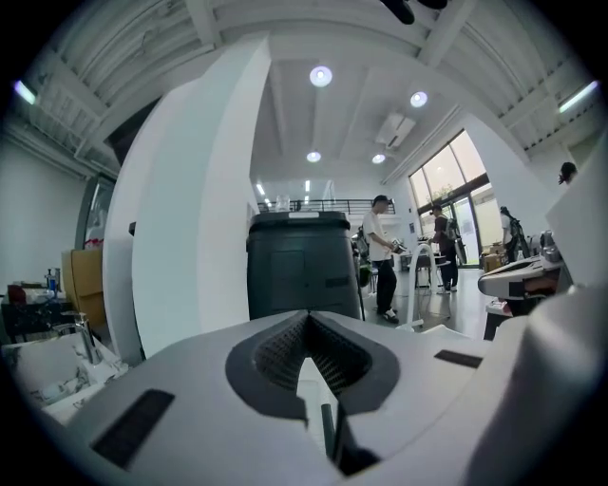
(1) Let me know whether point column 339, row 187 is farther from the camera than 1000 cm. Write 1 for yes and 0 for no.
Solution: 0
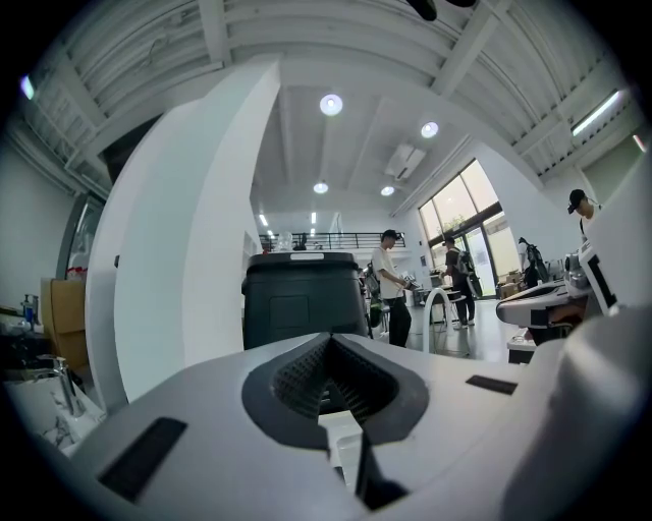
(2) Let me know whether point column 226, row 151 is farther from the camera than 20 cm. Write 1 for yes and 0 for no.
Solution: 1
